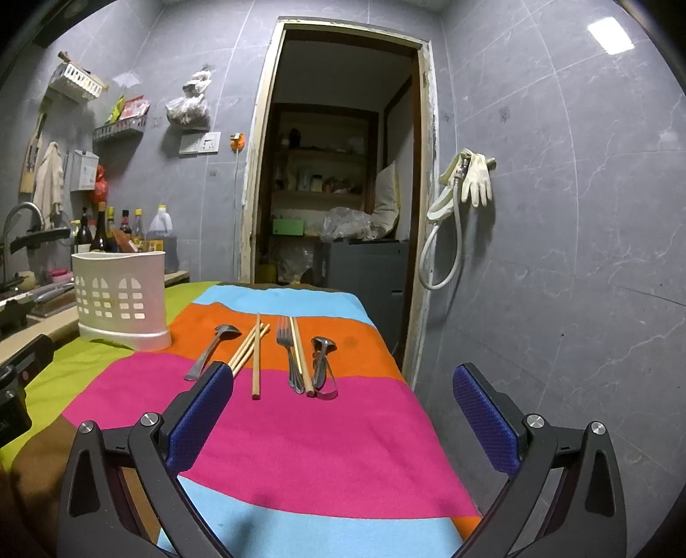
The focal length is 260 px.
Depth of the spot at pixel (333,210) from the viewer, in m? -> approximately 1.522 metres
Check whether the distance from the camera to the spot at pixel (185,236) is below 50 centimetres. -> nope
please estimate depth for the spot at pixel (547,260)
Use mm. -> approximately 543 millimetres
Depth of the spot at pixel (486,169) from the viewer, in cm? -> approximately 72.4 centimetres
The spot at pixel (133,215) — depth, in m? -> approximately 0.805 metres
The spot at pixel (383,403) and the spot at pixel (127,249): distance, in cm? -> approximately 91.7 centimetres
